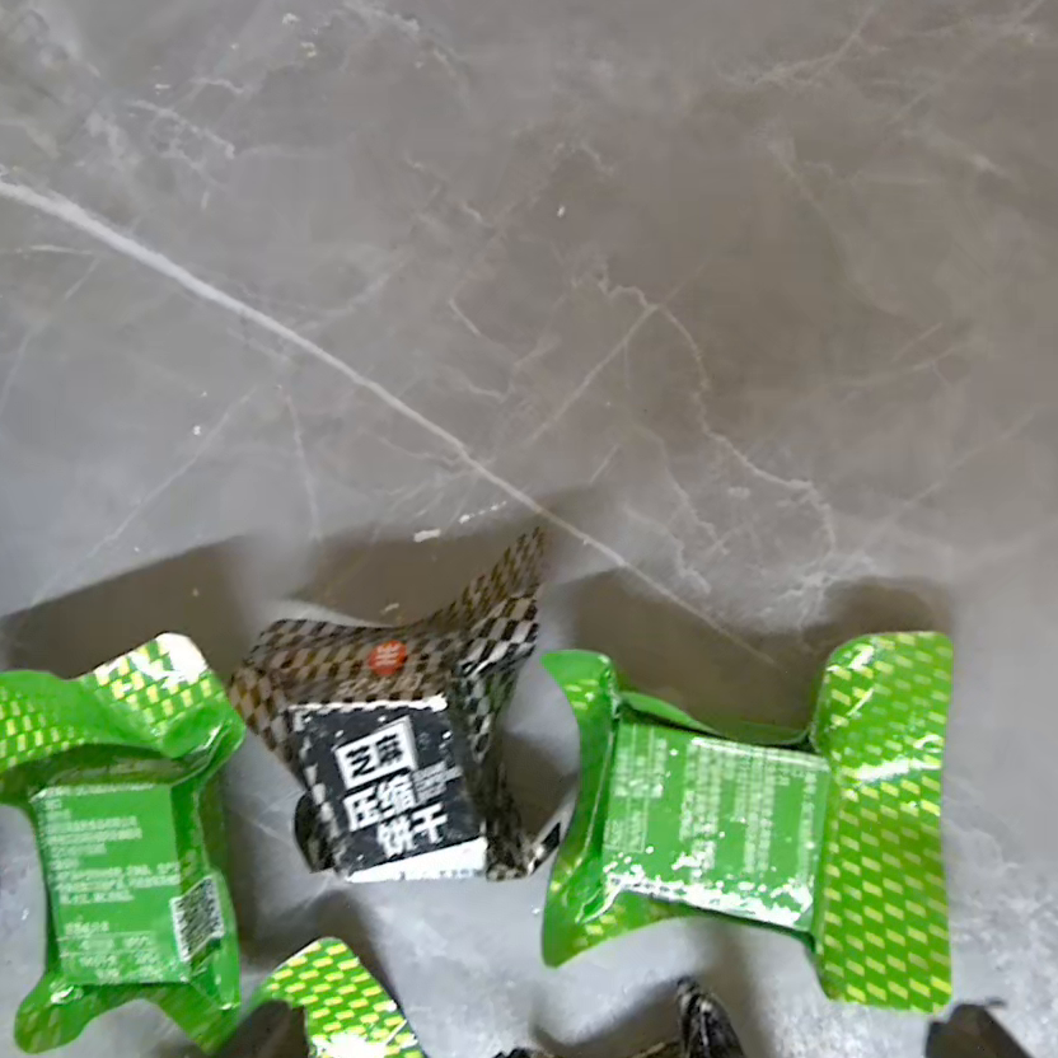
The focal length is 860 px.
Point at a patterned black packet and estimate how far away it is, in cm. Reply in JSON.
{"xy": [369, 707], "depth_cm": 16.1}
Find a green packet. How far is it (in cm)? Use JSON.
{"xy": [759, 824], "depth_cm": 16.6}
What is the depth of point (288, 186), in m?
0.194
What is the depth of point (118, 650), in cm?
20.7
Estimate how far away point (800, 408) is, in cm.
17.8
